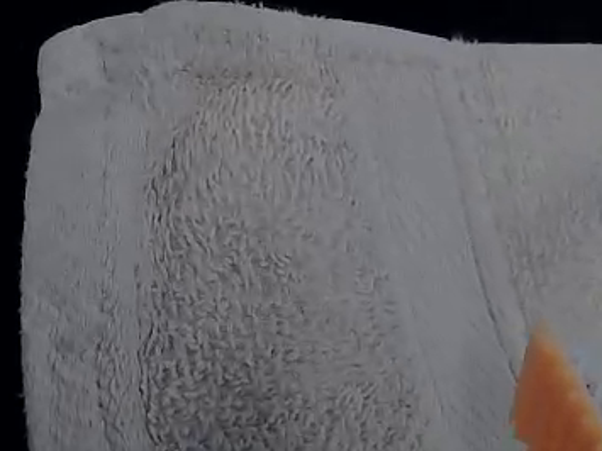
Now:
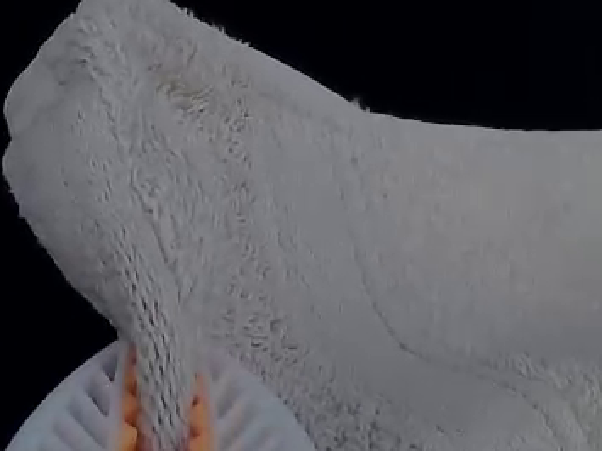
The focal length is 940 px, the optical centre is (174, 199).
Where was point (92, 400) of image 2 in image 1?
moved
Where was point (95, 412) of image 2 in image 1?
moved
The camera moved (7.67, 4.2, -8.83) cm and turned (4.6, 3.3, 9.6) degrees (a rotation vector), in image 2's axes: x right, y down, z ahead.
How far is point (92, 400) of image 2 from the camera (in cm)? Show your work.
Same point in image 1: it moved, so can't triangulate
Estimated depth ≈ 11.5 cm
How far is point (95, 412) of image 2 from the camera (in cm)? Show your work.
Same point in image 1: it moved, so can't triangulate
Estimated depth ≈ 11.3 cm
